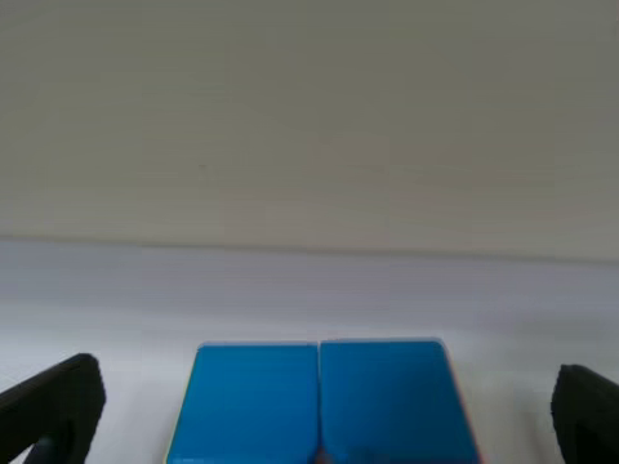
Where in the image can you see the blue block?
[320,386]

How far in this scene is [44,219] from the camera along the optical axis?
20.7 cm

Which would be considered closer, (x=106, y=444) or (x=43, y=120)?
(x=106, y=444)

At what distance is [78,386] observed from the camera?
0.089m

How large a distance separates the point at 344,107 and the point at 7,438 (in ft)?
0.480

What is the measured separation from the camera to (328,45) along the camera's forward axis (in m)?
0.157

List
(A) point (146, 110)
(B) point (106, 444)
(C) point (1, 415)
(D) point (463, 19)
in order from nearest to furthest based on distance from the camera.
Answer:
(C) point (1, 415) < (B) point (106, 444) < (D) point (463, 19) < (A) point (146, 110)

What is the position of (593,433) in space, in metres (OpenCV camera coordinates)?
(0.049, 0.035, 0.072)

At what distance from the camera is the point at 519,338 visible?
167mm

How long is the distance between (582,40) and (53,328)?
23.1cm

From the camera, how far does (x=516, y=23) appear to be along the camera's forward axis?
0.152 m

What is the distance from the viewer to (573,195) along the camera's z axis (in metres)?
0.188

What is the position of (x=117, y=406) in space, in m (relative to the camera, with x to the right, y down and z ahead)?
(-0.065, 0.059, 0.141)

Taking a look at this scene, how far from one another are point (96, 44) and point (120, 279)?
0.328 ft

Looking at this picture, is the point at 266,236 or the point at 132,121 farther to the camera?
the point at 266,236

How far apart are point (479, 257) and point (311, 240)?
83 mm

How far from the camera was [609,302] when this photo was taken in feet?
0.607

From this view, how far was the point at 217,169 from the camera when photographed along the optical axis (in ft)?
0.614
